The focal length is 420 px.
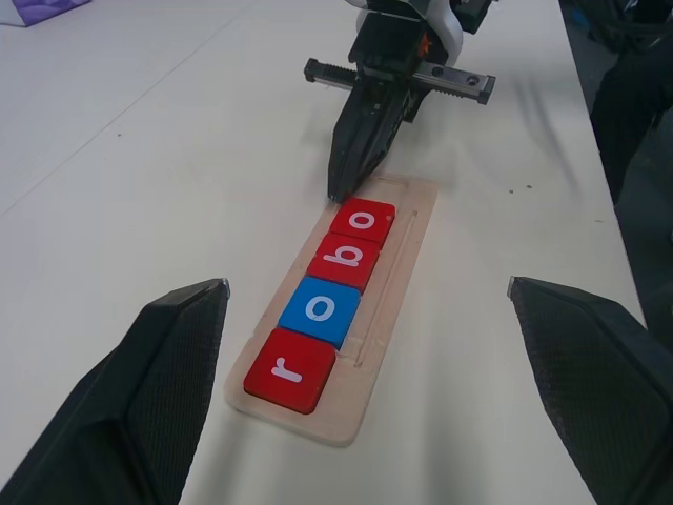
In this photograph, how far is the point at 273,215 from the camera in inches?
10.30

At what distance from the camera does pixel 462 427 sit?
170 mm

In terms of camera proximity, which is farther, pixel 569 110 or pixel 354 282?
pixel 569 110

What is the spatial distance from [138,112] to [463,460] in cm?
37.8

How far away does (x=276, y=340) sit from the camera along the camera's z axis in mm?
196

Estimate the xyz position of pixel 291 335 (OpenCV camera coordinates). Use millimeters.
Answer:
(-22, 38, 197)

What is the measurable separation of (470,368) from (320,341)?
7.0cm

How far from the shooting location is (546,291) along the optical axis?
0.289ft

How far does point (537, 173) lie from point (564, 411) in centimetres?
23.4

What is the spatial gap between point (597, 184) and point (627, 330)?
24.0 centimetres

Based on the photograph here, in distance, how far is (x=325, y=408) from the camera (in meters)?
0.177

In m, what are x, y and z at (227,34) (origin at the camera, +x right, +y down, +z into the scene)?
(-0.131, -0.265, 0.486)

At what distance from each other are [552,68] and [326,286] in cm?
31.6

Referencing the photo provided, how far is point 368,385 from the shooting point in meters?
0.184

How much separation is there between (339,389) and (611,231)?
0.186m

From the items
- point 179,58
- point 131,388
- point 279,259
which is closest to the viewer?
point 131,388

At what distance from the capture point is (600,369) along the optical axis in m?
0.070

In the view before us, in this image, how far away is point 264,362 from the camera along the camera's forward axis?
0.189 m

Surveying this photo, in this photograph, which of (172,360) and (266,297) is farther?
(266,297)

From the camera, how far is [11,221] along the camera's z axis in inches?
11.12

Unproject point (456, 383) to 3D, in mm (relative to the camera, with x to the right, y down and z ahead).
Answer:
(53, 57, 182)

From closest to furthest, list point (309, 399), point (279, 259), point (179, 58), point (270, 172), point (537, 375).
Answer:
1. point (537, 375)
2. point (309, 399)
3. point (279, 259)
4. point (270, 172)
5. point (179, 58)

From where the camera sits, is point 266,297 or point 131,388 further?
point 266,297
